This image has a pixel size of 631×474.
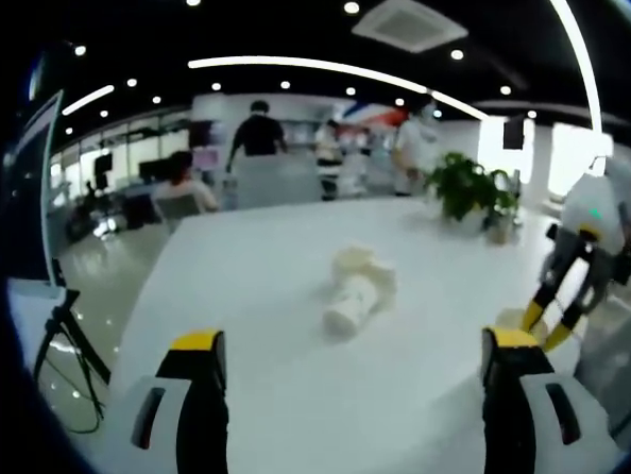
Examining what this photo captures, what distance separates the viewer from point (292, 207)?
1077mm

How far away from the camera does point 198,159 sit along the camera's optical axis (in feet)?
8.127

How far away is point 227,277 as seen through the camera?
1.603ft

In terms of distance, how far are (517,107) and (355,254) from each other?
5431mm

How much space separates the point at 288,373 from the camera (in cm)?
25.9

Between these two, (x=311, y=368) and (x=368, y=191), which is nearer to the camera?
(x=311, y=368)

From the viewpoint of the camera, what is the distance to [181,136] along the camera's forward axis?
4000 millimetres

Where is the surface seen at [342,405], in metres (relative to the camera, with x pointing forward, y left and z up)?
(0.211, -0.024, -0.197)

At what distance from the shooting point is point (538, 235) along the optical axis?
0.700 meters

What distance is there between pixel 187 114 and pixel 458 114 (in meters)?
6.771

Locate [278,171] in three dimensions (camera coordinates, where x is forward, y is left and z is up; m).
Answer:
(1.125, 0.194, 0.333)

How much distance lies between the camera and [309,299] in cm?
41.9

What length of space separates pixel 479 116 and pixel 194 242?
626.8cm

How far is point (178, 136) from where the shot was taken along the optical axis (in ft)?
13.081

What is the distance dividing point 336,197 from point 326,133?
1.786 meters

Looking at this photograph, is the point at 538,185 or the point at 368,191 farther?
the point at 538,185

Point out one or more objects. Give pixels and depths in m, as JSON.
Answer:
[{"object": "white table", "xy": [261, 284], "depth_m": 0.466}, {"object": "potted plant", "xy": [463, 186], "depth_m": 0.620}]
